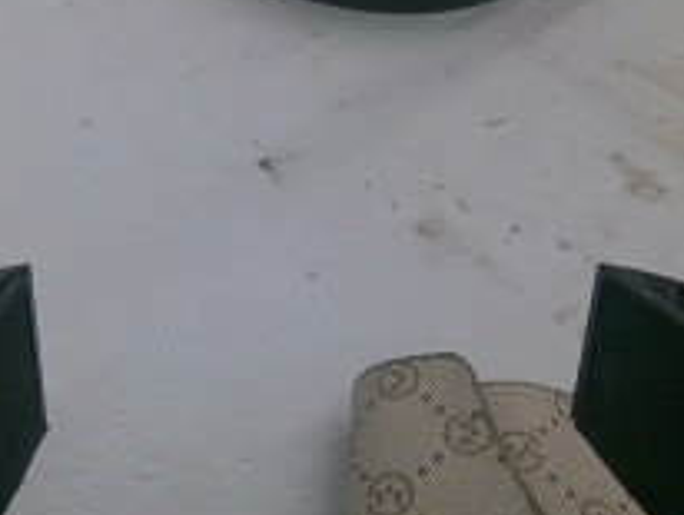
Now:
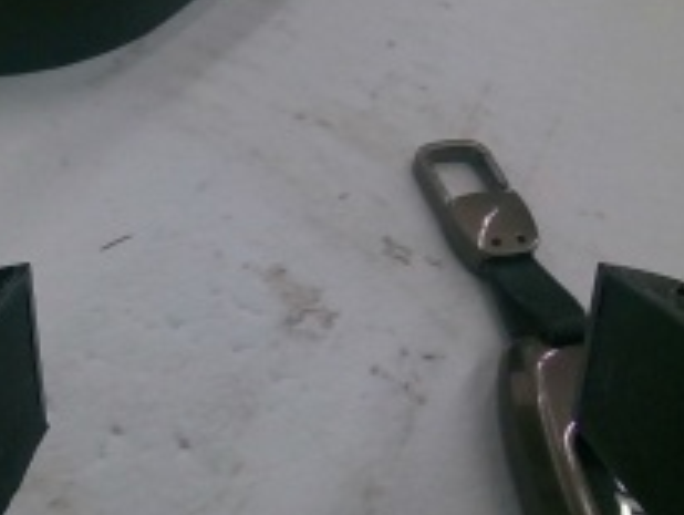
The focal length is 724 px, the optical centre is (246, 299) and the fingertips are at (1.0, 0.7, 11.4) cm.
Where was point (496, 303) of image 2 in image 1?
out of view
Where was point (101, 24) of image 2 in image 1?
out of view
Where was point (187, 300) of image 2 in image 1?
[553, 164]
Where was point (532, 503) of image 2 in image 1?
out of view
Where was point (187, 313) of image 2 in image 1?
[555, 171]
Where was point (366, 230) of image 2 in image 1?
out of view
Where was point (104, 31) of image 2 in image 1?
out of view
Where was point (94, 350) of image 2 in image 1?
[491, 182]
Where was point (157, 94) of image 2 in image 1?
[510, 38]
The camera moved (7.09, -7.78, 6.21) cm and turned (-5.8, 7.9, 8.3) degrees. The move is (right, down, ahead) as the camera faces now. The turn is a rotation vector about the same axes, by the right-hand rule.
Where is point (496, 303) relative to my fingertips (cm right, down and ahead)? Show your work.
In image 1: out of view, so can't triangulate
Depth by eye ≈ 17.9 cm
Right of the camera = (x - centre x) × depth / focal length = (496 - 246) × 17.9 / 724 = 6.2 cm
Down from the camera = (y - centre y) × depth / focal length = (303 - 299) × 17.9 / 724 = 0.1 cm
Offset = (right, down, depth) - fingertips = (6.2, 0.1, 17.9) - (1.0, 0.7, 11.4) = (5.2, -0.6, 6.5) cm
If I closed now, would that point be between the fingertips? no
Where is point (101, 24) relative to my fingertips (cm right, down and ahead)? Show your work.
In image 1: out of view, so can't triangulate
Depth by eye ≈ 20.7 cm
Right of the camera = (x - centre x) × depth / focal length = (101 - 246) × 20.7 / 724 = -4.1 cm
Down from the camera = (y - centre y) × depth / focal length = (24 - 299) × 20.7 / 724 = -7.9 cm
Offset = (right, down, depth) - fingertips = (-4.1, -7.9, 20.7) - (1.0, 0.7, 11.4) = (-5.1, -8.6, 9.3) cm
If I closed now, would that point be between the fingertips? no
